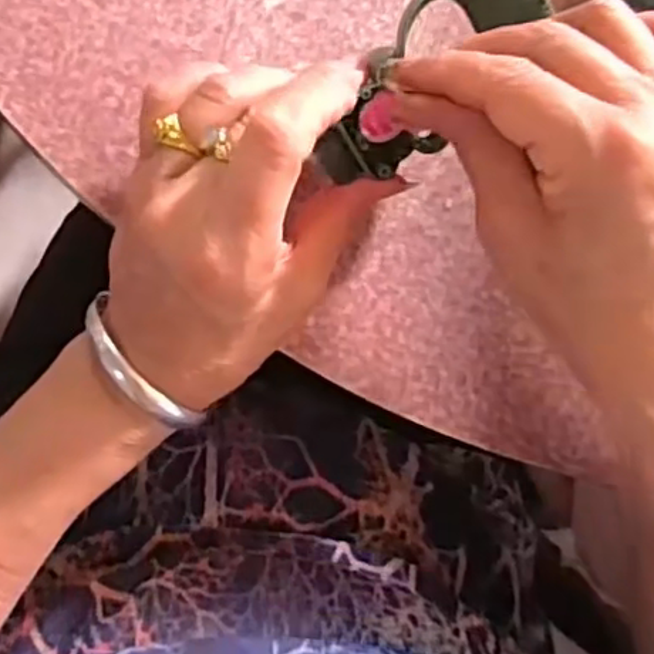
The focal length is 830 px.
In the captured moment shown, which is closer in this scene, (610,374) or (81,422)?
(610,374)

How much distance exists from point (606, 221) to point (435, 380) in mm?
130

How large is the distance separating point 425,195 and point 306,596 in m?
0.161

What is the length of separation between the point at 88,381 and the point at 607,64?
0.198 meters

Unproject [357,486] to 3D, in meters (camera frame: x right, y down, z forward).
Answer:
(0.012, 0.071, 0.402)

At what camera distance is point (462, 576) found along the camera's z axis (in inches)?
16.45

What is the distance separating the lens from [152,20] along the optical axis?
30.0cm

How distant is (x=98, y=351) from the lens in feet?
0.959

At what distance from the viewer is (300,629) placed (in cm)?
31.7

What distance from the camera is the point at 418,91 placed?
10.68 inches

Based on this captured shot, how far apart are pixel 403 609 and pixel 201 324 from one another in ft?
0.485

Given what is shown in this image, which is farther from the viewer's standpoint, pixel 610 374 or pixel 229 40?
pixel 229 40

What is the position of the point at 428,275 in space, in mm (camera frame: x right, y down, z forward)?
(40, -22, 348)

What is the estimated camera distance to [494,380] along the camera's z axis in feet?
1.189

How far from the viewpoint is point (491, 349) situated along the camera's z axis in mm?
360

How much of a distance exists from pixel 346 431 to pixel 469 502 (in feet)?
0.242

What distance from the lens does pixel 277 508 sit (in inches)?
14.65

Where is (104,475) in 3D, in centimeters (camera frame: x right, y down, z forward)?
(-7.9, 5.1, 29.4)

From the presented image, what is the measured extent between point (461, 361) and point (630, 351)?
4.14 inches

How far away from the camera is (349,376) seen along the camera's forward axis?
34.3 centimetres
